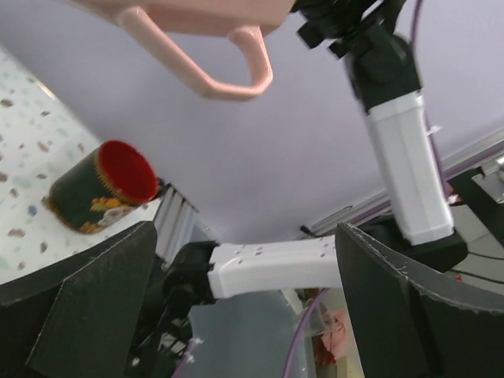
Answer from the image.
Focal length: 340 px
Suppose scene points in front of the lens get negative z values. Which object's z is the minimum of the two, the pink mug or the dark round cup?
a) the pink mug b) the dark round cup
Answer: b
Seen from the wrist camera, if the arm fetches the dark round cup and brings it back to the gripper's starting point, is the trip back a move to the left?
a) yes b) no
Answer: b
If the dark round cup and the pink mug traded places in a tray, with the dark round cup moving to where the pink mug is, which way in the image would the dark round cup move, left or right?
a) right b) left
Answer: a
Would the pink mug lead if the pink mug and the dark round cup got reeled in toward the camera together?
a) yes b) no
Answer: a
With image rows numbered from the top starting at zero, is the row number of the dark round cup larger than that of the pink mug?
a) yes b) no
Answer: a
